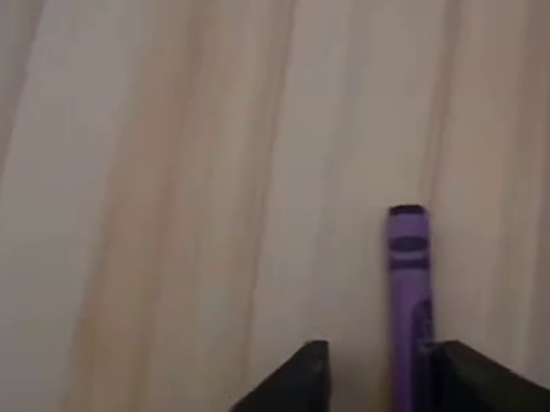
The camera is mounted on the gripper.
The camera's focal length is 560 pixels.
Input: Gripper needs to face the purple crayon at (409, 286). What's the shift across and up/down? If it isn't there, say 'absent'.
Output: 0.2 cm to the right; 1.9 cm up
